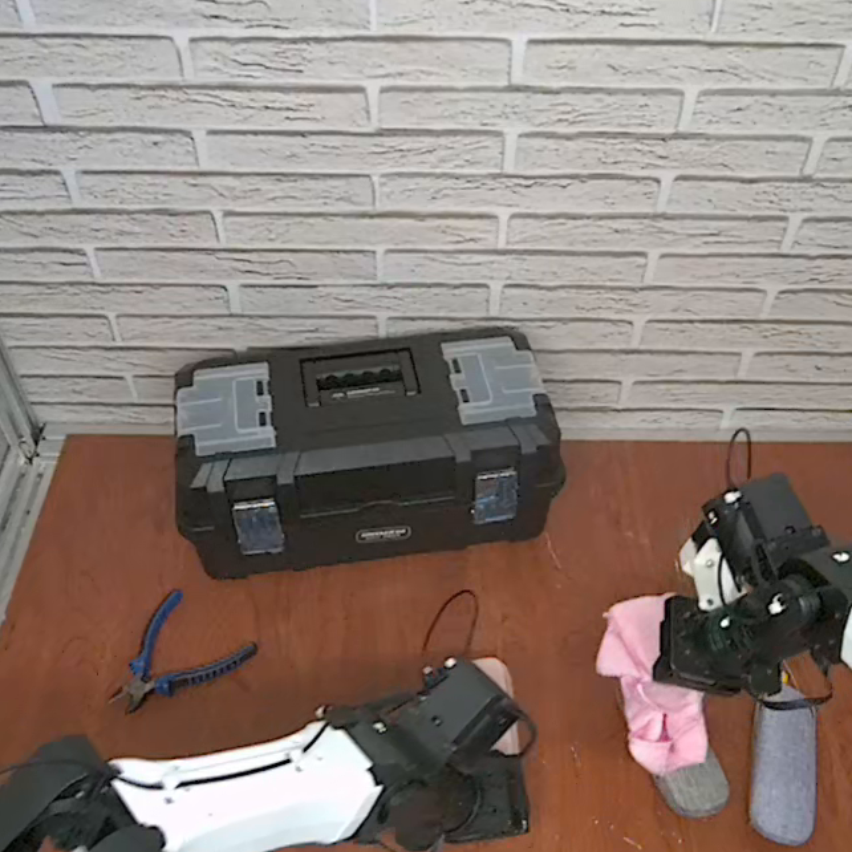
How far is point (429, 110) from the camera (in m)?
0.94
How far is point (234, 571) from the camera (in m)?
1.08
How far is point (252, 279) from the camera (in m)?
1.10
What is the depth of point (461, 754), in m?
0.70
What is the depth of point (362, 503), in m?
1.00
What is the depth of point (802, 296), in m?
1.12
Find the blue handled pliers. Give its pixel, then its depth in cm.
(140, 685), 98.6 cm
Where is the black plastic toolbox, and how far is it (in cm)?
(358, 450), 97.4 cm
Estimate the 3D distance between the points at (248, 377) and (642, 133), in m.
0.47
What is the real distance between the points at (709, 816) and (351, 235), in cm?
70.4
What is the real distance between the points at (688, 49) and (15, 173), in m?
0.69
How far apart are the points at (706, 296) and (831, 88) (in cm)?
25.4
